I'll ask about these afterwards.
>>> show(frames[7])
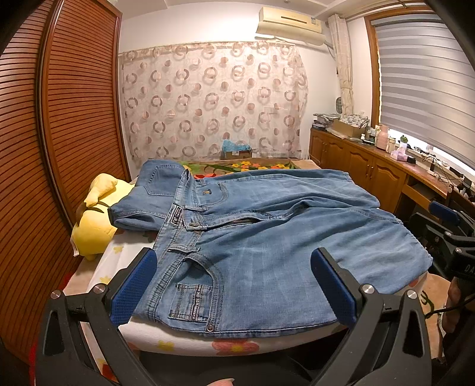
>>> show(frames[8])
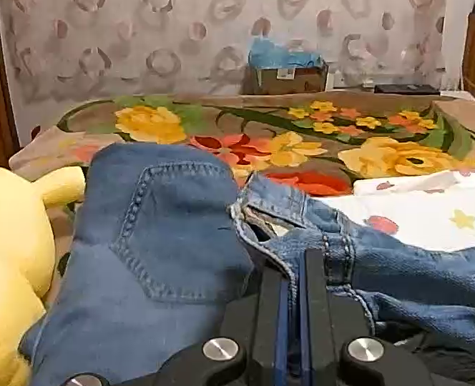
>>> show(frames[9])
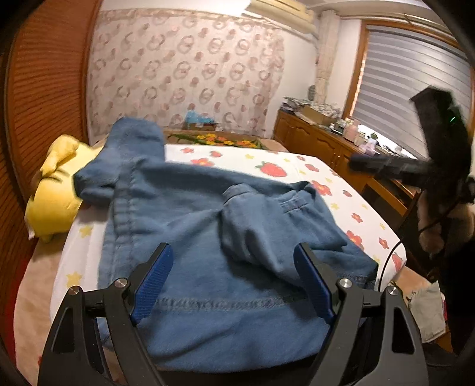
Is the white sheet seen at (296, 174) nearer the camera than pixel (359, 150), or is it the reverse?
white sheet seen at (296, 174)
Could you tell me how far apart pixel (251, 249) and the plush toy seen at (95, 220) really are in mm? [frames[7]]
497
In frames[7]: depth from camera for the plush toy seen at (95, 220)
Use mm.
455
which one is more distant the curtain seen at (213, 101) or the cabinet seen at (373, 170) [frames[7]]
curtain
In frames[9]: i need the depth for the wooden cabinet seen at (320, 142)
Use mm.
1559
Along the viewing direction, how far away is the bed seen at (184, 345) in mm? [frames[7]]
157
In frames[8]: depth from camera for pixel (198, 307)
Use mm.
270
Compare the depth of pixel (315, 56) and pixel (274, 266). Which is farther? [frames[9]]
pixel (315, 56)
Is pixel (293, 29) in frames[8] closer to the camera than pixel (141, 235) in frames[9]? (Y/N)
N.
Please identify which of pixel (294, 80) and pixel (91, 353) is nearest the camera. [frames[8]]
pixel (91, 353)
